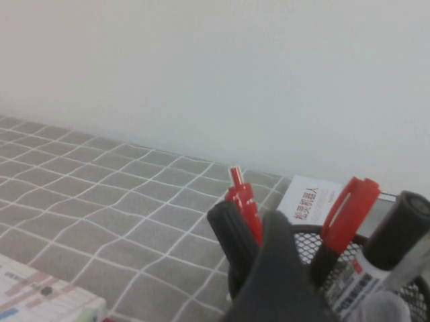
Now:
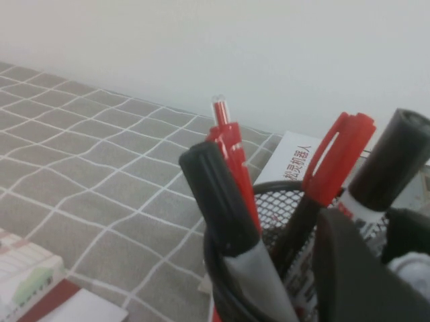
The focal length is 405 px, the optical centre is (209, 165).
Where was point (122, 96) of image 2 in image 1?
[144, 149]
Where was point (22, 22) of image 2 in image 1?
[53, 87]
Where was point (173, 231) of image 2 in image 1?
[198, 272]
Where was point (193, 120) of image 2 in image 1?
[210, 167]
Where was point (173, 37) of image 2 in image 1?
[188, 96]
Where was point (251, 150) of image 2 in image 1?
[264, 193]
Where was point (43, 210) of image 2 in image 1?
[84, 258]
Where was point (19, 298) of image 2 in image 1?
out of view
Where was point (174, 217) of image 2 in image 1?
[198, 258]
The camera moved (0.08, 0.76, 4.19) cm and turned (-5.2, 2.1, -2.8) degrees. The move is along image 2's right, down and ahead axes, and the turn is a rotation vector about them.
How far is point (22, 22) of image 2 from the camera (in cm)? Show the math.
In image 1: (53, 87)
Lens distortion: small
With the camera's turn undone = (53, 87) rotated by (5.2, -2.1, 2.8) degrees = (37, 38)
Shift in y = 38 − 22 = 16 px
Pixels from centre = 38 − 165 = -127 px
Depth = (focal length × move down − pixels from centre × move ahead) ÷ shift = (405 × 0.76 − (-127) × 4.19) ÷ 16 = (307.8 − (-532.13)) ÷ 16 = 839.93 ÷ 16 = 52.5 cm
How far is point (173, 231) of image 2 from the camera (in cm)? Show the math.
In image 1: (198, 272)
Lens distortion: small
With the camera's turn undone = (198, 272) rotated by (5.2, -2.1, 2.8) degrees = (179, 233)
Shift in x = 179 − 173 = 6 px, too small to triangulate
Depth ≈ 27.6 cm
